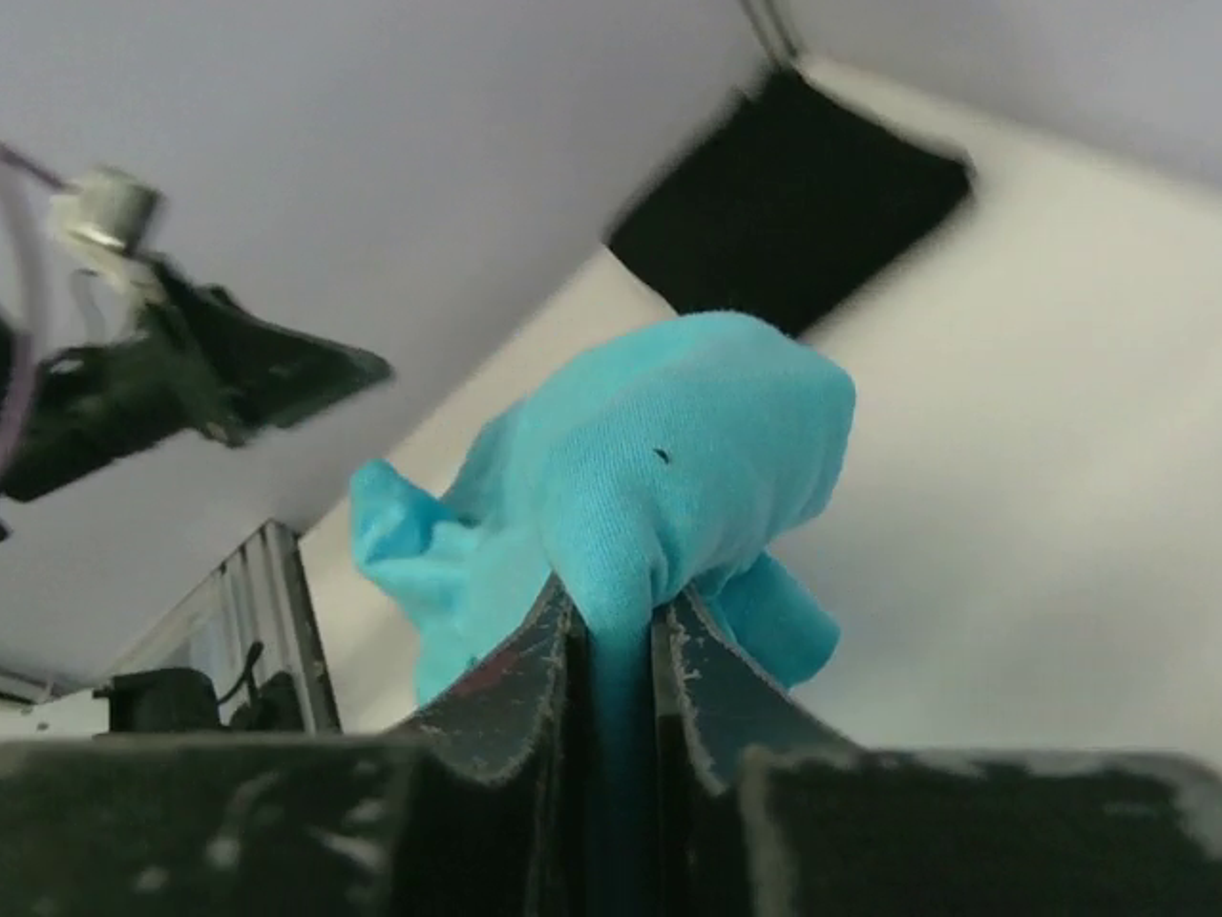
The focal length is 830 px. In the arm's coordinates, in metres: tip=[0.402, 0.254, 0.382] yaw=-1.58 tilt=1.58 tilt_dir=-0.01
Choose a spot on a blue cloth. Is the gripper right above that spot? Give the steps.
Blue cloth: at (634, 482)
Where the gripper would land: (628, 577)
Gap right in the picture ≈ 0.015 m
Gap up in the picture ≈ -0.004 m
Picture right, in the arm's axes = (cos(yaw), sin(yaw)) = (cos(-1.58), sin(-1.58)) = (-0.009, -1.000)
Picture up, in the arm's axes = (-sin(yaw), cos(yaw)) = (1.000, -0.009)
Move = gap right * picture right + gap up * picture up = 0.015 * (-0.009, -1.000) + (-0.004) * (1.000, -0.009) = (-0.004, -0.015) m
Goal = tip + move = (0.402, 0.254) + (-0.004, -0.015) = (0.398, 0.239) m
Distance to move = sqrt((-0.004)^2 + (-0.015)^2) = 0.016 m
Lined up (within 0.02 m)? 0.016 < 0.02, so yes
